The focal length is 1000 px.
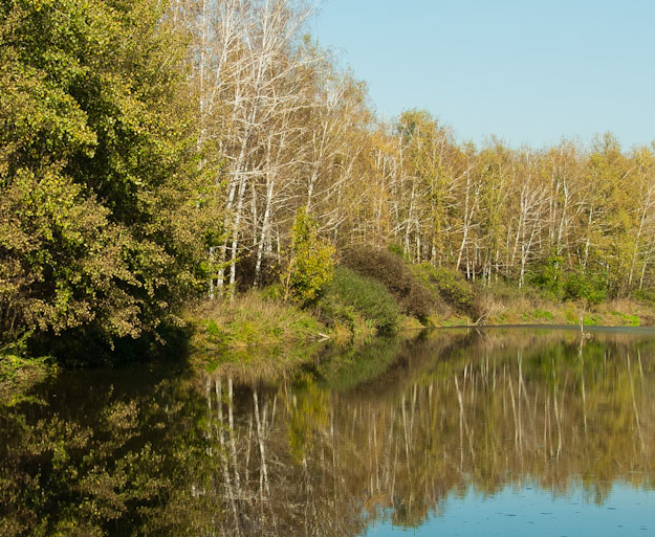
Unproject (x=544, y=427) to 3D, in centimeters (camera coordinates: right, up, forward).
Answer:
(413, -304, 1890)

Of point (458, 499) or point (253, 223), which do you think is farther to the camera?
point (253, 223)

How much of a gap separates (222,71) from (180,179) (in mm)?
13630

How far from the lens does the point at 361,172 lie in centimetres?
5733

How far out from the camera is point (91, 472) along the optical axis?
13163mm

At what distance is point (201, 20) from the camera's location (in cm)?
3992

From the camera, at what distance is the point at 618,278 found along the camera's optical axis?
250 feet

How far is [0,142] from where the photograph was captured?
21.8 m

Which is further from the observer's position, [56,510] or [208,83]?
[208,83]

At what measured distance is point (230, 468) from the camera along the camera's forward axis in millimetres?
14007

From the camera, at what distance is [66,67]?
2135cm

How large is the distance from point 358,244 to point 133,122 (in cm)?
3151

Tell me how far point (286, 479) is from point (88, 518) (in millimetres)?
3231

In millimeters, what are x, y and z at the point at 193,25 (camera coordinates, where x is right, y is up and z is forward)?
(-5120, 9333, 38966)

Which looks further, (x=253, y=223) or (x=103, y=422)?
(x=253, y=223)

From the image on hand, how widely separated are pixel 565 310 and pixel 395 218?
14745mm

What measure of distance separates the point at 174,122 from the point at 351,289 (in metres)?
24.4

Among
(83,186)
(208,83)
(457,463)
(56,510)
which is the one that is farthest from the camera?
(208,83)

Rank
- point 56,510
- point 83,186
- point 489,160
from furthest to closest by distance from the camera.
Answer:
point 489,160, point 83,186, point 56,510

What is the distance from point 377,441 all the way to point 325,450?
1.48 meters

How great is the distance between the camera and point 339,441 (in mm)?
16897

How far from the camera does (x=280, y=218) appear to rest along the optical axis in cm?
4689

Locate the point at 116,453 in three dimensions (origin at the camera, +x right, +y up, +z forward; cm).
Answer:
(-299, -265, 1458)
